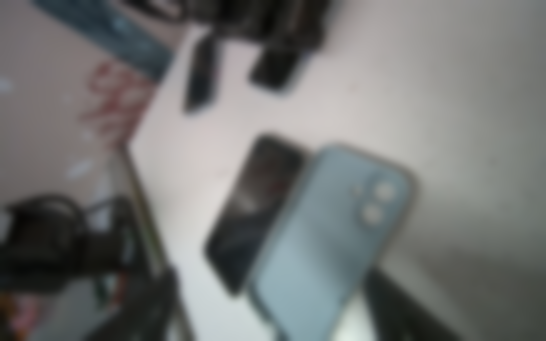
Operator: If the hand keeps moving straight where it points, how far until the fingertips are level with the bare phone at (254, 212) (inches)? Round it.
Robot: 4 in
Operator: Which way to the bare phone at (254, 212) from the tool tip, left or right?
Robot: left
